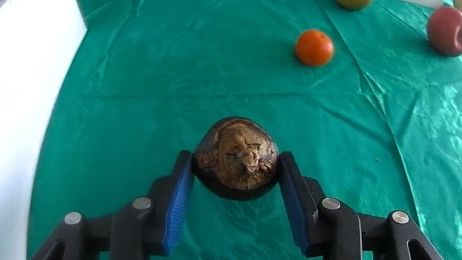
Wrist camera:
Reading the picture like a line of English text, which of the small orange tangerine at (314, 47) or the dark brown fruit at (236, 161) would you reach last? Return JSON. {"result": "the small orange tangerine"}
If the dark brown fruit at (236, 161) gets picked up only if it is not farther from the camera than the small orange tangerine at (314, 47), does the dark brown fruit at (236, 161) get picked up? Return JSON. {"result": "yes"}
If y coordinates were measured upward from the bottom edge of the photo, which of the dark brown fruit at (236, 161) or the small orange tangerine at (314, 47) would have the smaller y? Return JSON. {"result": "the dark brown fruit"}
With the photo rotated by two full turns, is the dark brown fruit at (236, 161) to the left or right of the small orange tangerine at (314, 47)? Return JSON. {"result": "left"}
